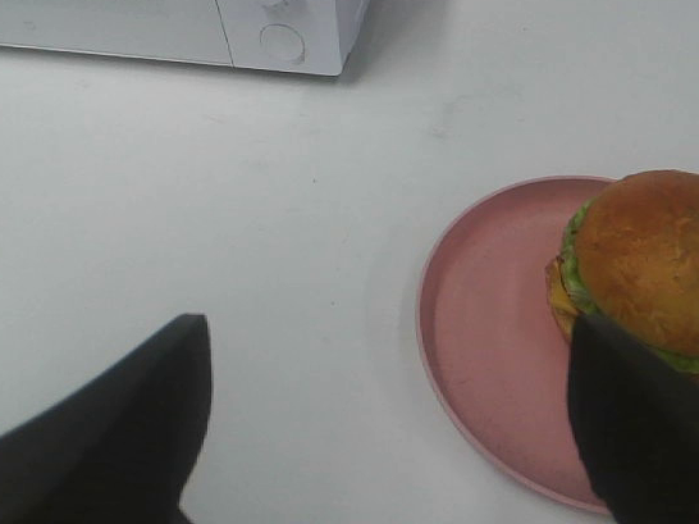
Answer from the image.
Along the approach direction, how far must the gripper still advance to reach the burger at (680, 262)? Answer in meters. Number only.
0.158

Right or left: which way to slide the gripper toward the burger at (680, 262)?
right

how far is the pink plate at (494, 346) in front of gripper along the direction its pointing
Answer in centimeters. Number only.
21.5

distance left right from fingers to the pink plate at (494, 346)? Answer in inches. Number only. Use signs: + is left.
-2.5

